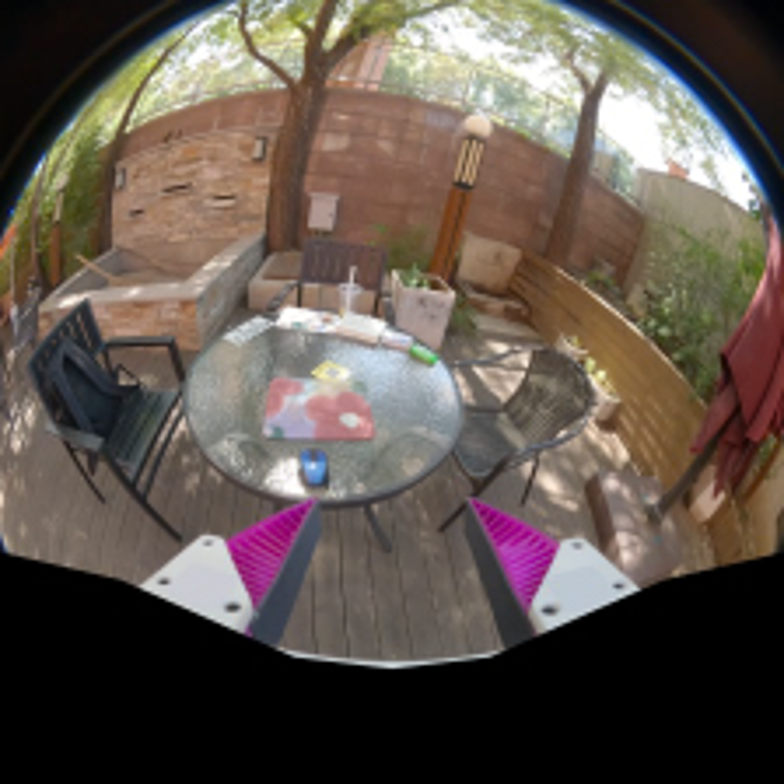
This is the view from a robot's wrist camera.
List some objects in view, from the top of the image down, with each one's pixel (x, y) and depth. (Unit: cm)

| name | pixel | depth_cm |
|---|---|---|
| lamp post | [474, 152] | 190.6 |
| black metal chair | [323, 260] | 160.0 |
| clear plastic cup | [348, 292] | 104.7 |
| stone planter | [425, 316] | 227.7 |
| stone planter | [565, 344] | 262.4 |
| green marker | [418, 351] | 99.4 |
| yellow sticky note | [330, 372] | 84.8 |
| black metal chair | [554, 400] | 121.3 |
| stone planter | [607, 404] | 218.2 |
| floral placemat | [295, 407] | 71.7 |
| blue computer mouse | [313, 463] | 56.9 |

